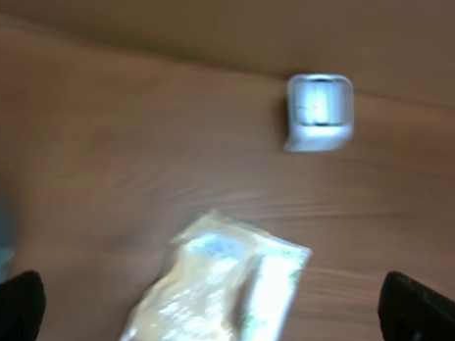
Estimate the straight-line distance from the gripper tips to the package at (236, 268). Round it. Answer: 0.42 meters.
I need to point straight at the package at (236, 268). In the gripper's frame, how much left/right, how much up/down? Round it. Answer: Right by 0.05 meters and down by 0.28 meters.
